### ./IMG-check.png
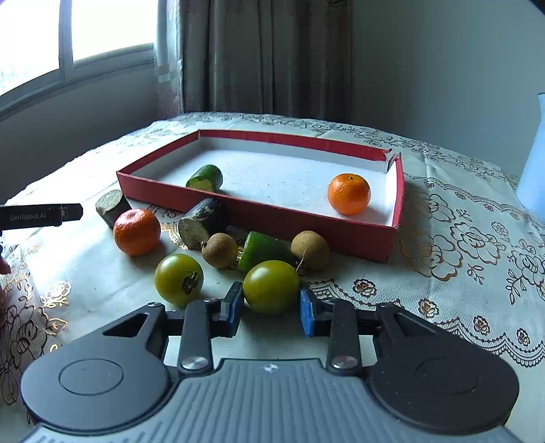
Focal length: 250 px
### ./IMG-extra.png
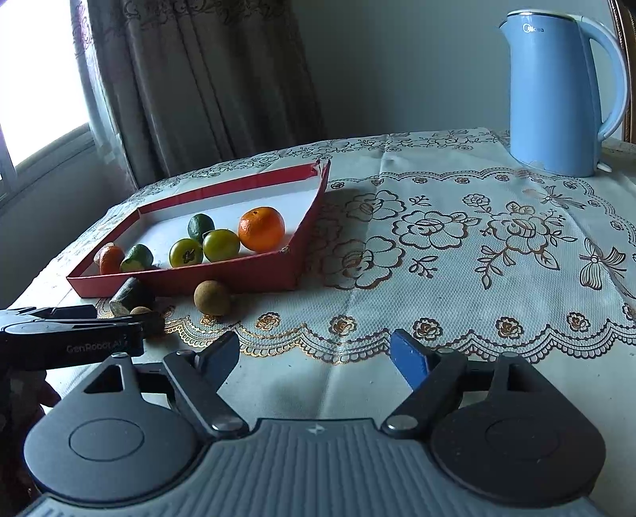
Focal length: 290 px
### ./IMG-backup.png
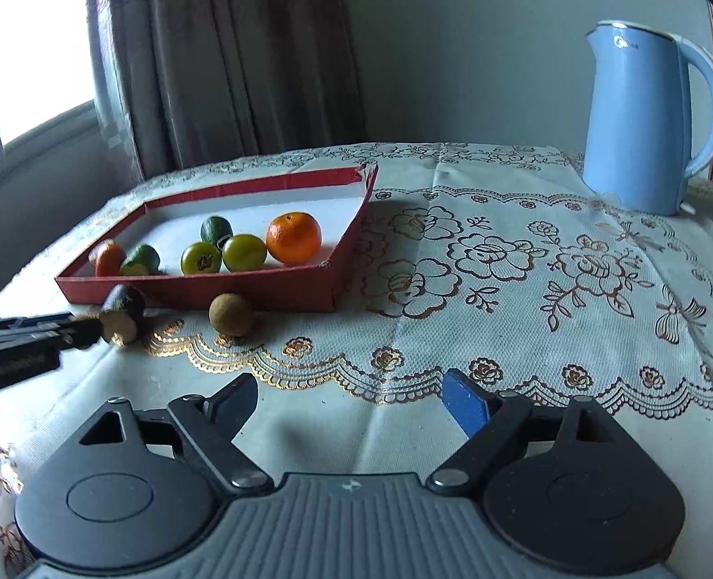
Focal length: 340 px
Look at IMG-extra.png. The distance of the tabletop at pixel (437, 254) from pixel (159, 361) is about 22.5 cm.
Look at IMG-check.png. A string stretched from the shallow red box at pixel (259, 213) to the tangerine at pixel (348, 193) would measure 8.7 cm.
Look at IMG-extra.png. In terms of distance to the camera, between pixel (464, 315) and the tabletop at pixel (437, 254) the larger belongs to the tabletop at pixel (437, 254).
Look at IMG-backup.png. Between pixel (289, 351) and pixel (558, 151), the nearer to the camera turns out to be pixel (289, 351).
